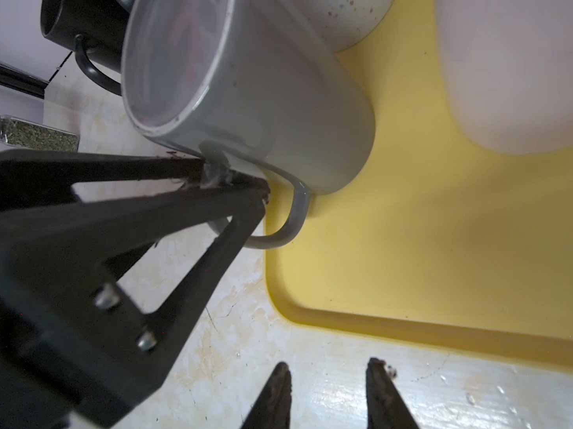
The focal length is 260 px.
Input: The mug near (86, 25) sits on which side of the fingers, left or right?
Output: left
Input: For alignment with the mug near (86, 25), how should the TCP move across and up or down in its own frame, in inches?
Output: 9.4 inches left, then 5.3 inches up
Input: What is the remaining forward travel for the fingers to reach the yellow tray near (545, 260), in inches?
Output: around 1.6 inches
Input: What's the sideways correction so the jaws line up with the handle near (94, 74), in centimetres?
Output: 23.4 centimetres left
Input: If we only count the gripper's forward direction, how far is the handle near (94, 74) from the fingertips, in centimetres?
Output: around 24.8 centimetres
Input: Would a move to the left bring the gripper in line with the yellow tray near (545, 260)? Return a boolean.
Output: false
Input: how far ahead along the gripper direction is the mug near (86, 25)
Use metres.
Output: around 0.264 metres
